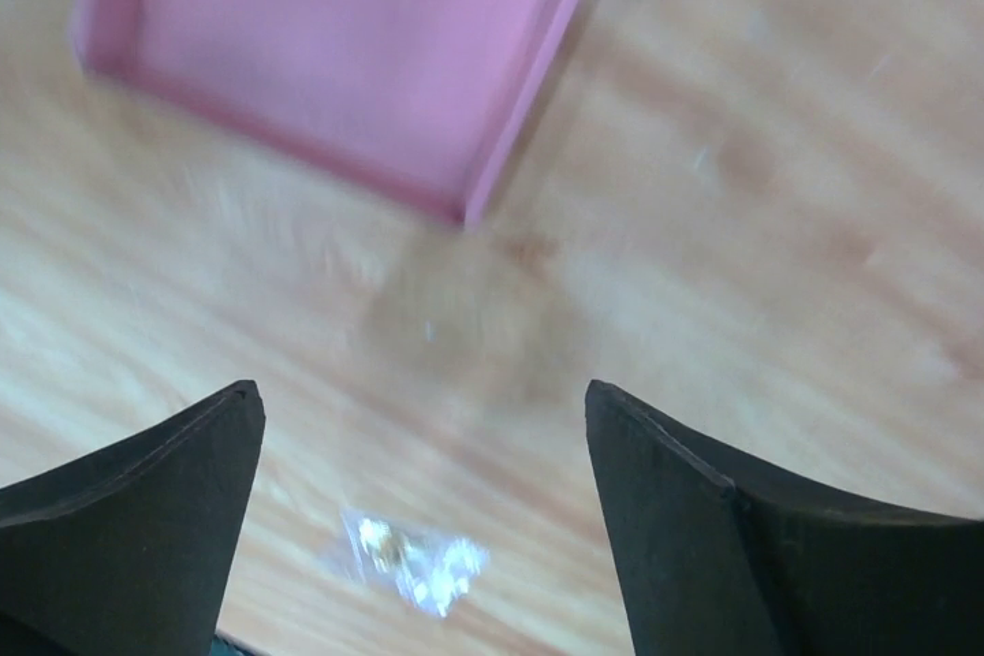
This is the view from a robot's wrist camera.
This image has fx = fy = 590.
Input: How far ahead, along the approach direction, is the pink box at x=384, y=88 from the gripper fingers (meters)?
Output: ~0.091 m
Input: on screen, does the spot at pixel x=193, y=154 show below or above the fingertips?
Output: above
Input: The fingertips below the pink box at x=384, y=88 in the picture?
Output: yes
